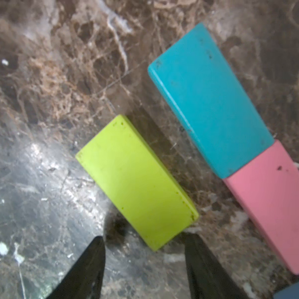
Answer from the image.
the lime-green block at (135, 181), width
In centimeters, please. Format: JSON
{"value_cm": 3.1}
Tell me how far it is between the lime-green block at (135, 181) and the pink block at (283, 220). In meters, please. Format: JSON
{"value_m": 0.075}
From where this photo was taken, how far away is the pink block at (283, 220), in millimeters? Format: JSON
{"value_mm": 82}
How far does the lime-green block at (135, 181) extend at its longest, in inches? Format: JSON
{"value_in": 2.4}
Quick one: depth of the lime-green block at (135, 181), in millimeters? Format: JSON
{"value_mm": 83}
